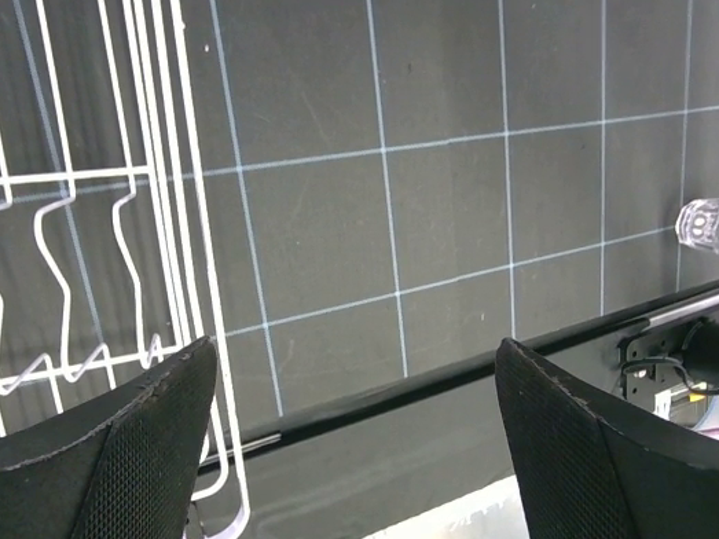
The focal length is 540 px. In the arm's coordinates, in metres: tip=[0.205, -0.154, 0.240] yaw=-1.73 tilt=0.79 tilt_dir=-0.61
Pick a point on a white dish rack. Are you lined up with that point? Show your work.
White dish rack: pixel (150, 46)
Going straight down, the gripper lands at: (218, 252)
Offset right in the picture ≈ -0.034 m
Offset up in the picture ≈ 0.125 m
Picture right, in the arm's axes = (cos(yaw), sin(yaw)) = (cos(-1.73), sin(-1.73)) = (-0.159, -0.987)
Picture up, in the arm's axes = (-sin(yaw), cos(yaw)) = (0.987, -0.159)
Move = offset right · picture right + offset up · picture up = -0.034 · (-0.159, -0.987) + 0.125 · (0.987, -0.159) = (0.129, 0.014) m
Target = tip + move = (0.205, -0.154) + (0.129, 0.014) = (0.334, -0.140) m
Length of the move = √(0.129² + 0.014²) = 0.130 m
Lined up (within 0.02 m)? 0.130 ≥ 0.02, so no
